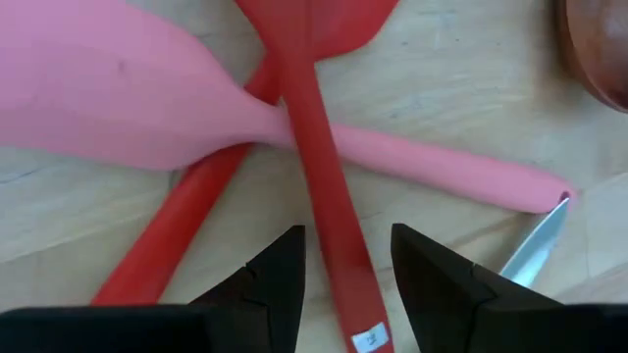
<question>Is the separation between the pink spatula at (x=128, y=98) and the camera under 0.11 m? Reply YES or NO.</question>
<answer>YES</answer>
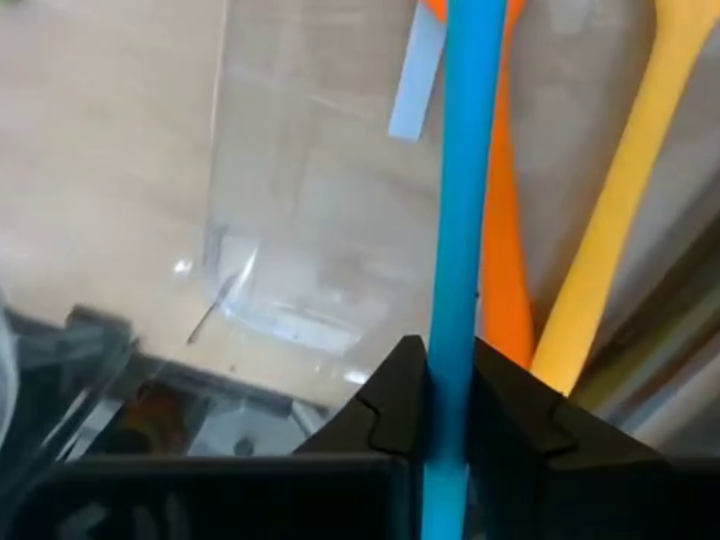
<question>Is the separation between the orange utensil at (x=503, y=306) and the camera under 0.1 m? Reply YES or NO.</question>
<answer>NO</answer>
